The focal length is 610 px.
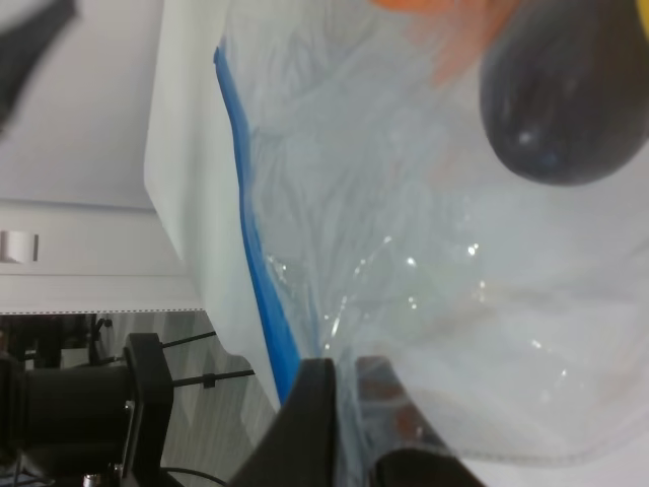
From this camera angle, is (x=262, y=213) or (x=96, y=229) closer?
(x=262, y=213)

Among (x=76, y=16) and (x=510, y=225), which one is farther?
(x=76, y=16)

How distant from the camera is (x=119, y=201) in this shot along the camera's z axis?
89.6 centimetres

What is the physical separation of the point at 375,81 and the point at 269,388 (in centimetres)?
22.4

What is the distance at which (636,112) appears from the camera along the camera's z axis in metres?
0.205

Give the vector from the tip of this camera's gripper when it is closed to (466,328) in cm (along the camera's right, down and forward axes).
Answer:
(5.9, 0.5, 14.9)

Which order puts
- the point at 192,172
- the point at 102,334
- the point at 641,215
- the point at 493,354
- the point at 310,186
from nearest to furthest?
the point at 641,215
the point at 493,354
the point at 310,186
the point at 192,172
the point at 102,334

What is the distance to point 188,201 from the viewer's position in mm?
646

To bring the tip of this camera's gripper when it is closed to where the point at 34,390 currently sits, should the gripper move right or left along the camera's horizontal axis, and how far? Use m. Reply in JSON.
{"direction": "left", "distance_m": 0.220}

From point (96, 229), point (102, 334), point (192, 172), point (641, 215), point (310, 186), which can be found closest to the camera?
point (641, 215)

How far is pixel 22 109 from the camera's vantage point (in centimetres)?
77.9

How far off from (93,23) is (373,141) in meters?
0.546

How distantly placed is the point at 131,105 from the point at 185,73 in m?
0.177

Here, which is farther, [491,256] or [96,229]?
[96,229]

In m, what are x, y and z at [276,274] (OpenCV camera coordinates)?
(-0.033, 0.019, 0.430)

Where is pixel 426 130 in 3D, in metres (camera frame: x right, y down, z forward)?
(0.053, -0.060, 0.311)

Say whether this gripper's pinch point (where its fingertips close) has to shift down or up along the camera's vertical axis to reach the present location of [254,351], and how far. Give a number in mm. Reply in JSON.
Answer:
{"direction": "down", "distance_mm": 49}

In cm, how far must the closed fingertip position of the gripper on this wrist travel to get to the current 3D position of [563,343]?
13.6

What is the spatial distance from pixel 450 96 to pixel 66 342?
467.7 centimetres

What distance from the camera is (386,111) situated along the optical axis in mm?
343

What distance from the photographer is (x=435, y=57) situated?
30.9 centimetres

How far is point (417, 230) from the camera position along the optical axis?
307 millimetres

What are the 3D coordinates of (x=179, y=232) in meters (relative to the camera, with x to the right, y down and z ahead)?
(-0.155, -0.016, 0.666)

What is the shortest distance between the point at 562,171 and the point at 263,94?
299 mm

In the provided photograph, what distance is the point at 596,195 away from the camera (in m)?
0.222

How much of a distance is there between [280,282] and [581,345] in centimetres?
23.6

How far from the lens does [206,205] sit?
1.932 ft
